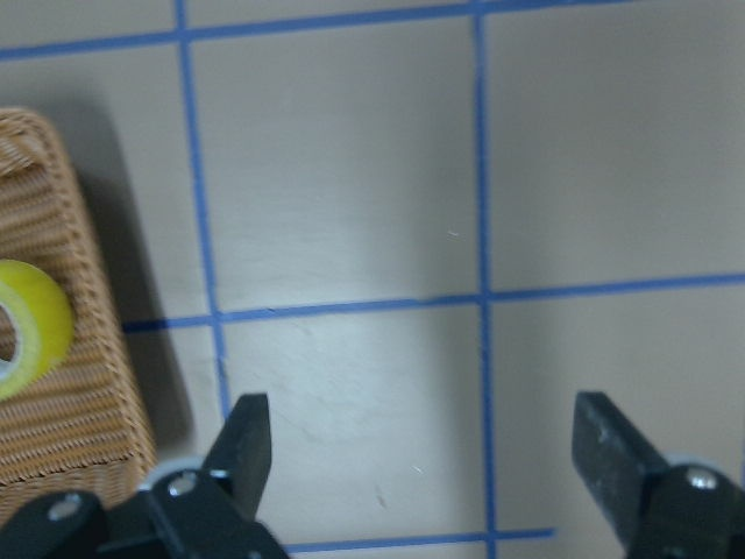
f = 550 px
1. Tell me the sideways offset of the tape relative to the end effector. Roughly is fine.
29 cm to the left
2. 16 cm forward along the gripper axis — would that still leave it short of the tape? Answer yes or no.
yes
